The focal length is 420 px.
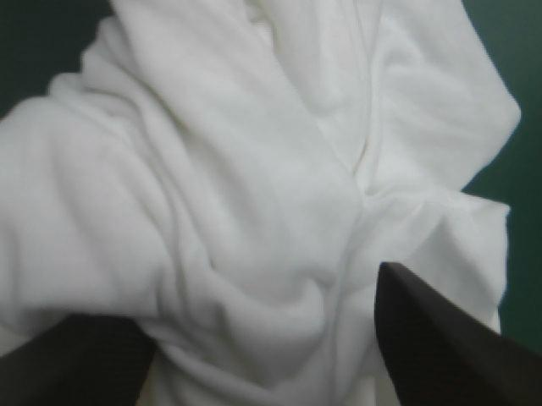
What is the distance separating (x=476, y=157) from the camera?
150 millimetres

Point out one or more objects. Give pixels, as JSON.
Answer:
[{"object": "T-shirt", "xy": [254, 168]}]

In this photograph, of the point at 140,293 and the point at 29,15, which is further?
the point at 29,15

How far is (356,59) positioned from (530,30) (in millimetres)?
69

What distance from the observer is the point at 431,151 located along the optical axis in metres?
0.149

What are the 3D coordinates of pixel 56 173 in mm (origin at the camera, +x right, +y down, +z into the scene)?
(-45, -2, 90)

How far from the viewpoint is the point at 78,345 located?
7.6 centimetres

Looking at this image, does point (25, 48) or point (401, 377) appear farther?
point (25, 48)

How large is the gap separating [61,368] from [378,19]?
13.1 centimetres

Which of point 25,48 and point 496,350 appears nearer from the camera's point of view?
point 496,350

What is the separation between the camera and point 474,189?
15.5cm

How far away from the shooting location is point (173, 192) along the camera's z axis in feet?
0.314

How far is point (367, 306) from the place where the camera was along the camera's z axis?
4.95 inches

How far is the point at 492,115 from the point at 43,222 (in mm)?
143

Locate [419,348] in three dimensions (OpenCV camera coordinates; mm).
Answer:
(33, 36, 91)

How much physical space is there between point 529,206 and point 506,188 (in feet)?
0.041

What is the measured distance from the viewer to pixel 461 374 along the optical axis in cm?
7.3

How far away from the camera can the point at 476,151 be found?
0.150 meters
